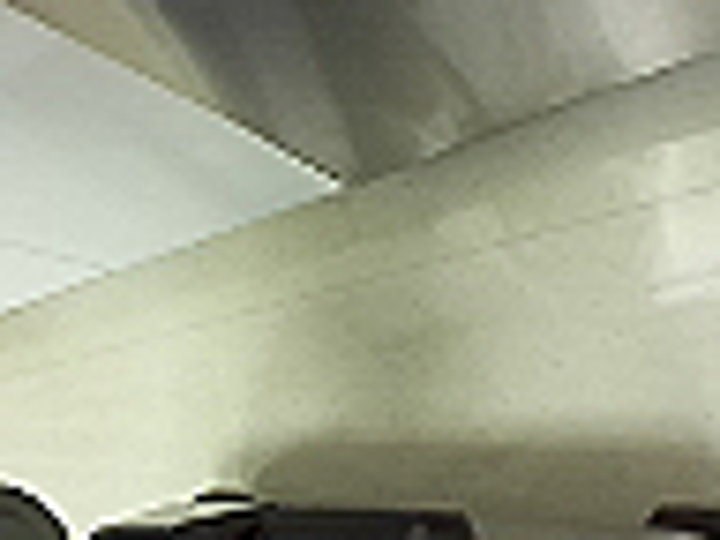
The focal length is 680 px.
### Which is closest to the camera between the spot at pixel x=708, y=378 and the spot at pixel x=311, y=408?
spot at pixel x=708, y=378

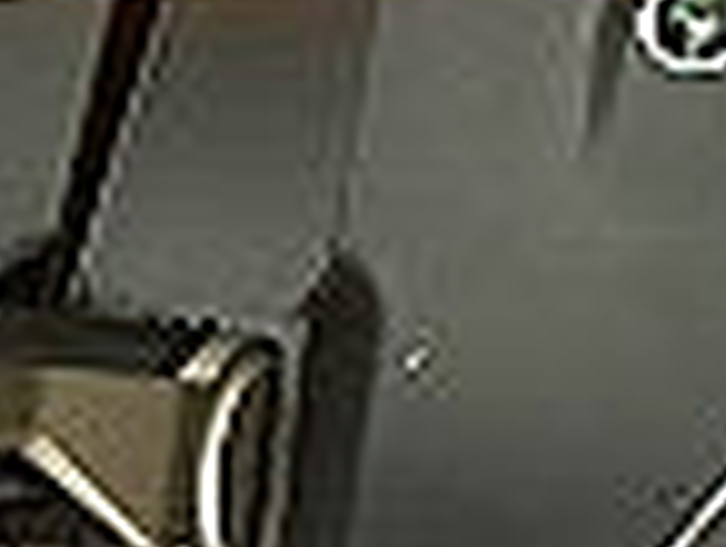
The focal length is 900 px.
### Which is closest to the camera between the spot at pixel x=283, y=353 and the spot at pixel x=223, y=164?
spot at pixel x=283, y=353

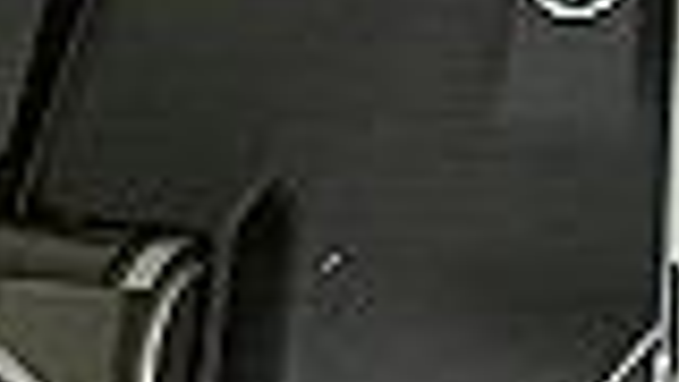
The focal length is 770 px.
### Which is closest to the camera between the spot at pixel x=394, y=343 and the spot at pixel x=89, y=38?
spot at pixel x=394, y=343

